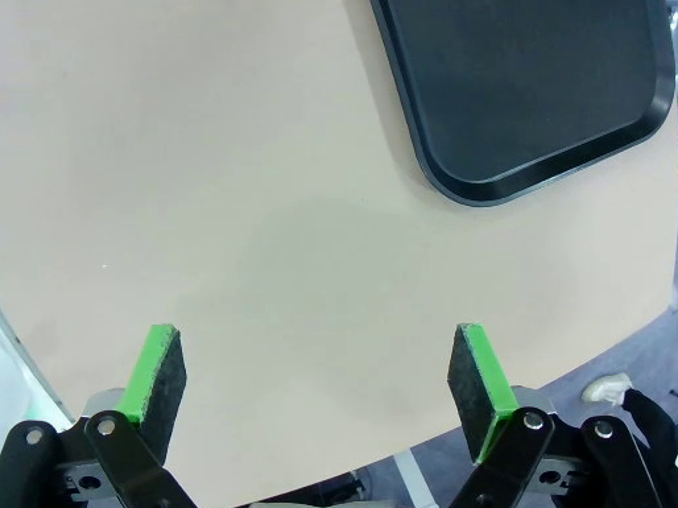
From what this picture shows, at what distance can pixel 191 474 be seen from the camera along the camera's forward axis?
1.266ft

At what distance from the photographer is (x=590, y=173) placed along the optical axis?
0.359m

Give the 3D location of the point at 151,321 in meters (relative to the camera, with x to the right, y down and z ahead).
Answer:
(-0.134, 0.049, 0.319)

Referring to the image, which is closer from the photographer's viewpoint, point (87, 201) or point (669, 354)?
point (87, 201)

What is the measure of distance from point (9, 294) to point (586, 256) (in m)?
0.474

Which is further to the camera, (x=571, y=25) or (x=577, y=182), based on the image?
(x=577, y=182)

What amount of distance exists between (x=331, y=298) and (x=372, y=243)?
0.051 meters

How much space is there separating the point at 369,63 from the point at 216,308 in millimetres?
195

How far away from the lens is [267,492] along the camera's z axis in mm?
415

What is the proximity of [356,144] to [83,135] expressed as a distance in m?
0.176

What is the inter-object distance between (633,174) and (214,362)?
0.393 meters

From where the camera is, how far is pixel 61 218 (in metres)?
0.276

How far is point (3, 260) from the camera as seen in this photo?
0.903ft

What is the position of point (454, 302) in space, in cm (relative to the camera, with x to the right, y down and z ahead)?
(9.3, 3.9, 37.4)

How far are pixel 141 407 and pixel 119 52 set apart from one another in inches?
9.17

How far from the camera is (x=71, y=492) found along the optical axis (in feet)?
0.270

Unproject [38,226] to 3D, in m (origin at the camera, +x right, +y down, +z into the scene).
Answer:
(-0.200, -0.017, 0.274)

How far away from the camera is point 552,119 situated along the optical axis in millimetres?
326

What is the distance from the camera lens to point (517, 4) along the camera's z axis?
285 millimetres

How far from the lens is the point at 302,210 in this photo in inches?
12.34

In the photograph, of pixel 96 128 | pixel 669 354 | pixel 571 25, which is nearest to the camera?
pixel 96 128

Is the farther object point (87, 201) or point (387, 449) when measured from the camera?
point (387, 449)

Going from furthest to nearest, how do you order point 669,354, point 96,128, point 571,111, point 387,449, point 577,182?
point 669,354 > point 387,449 > point 577,182 > point 571,111 > point 96,128
